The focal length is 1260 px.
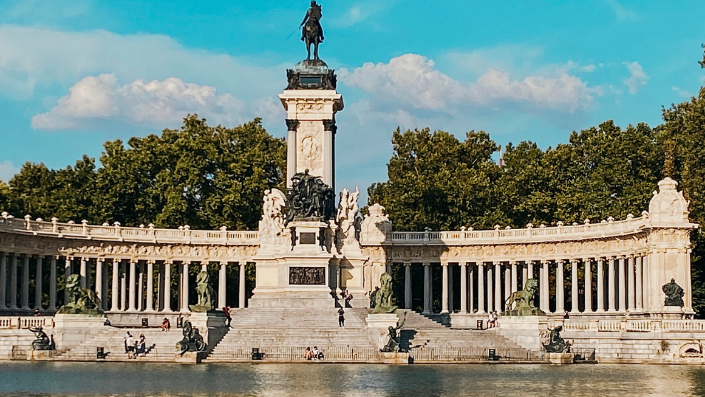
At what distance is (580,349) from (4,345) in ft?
94.1

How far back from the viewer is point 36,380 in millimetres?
42239

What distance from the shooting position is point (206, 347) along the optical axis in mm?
58880

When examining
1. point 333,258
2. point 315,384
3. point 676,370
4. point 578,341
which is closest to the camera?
point 315,384

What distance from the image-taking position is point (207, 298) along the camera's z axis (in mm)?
67013

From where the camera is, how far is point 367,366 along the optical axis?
174ft

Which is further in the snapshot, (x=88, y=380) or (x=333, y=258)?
(x=333, y=258)

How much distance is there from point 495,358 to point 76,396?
88.1 feet

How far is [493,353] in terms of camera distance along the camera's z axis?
5796cm

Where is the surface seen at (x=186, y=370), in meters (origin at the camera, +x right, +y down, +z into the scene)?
(-6.56, 6.78, 49.45)

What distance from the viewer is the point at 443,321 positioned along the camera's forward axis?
79.3 metres

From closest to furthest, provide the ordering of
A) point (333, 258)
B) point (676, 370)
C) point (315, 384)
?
point (315, 384) < point (676, 370) < point (333, 258)

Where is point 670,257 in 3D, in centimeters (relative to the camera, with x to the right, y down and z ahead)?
(1859, 345, 7431)

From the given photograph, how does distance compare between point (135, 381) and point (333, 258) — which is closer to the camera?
point (135, 381)

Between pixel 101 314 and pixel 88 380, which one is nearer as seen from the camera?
pixel 88 380

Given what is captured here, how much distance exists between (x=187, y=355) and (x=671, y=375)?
846 inches

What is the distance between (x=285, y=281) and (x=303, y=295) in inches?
139

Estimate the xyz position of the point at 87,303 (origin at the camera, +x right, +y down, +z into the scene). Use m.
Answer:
(-13.84, 5.46, 65.36)

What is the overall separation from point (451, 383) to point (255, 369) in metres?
10.9

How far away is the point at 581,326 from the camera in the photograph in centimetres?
6877

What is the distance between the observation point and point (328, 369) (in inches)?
1954

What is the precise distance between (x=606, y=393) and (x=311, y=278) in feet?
139

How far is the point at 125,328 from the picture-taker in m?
63.0
